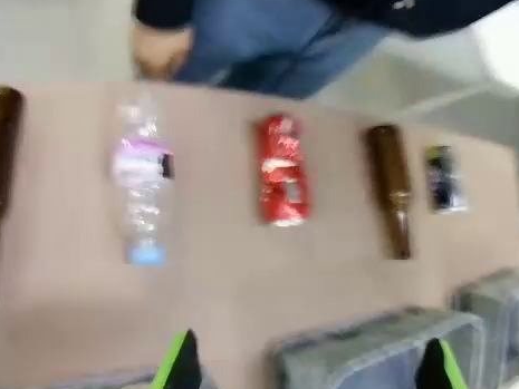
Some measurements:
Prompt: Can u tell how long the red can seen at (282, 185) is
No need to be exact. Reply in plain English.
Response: Looks like 13 centimeters.

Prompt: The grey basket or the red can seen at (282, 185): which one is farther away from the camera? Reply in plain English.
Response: The grey basket is deeper.

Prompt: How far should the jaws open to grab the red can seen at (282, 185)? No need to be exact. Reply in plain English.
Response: Close to 5 centimeters.

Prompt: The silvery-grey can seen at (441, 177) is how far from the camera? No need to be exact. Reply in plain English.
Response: 62 centimeters or so.

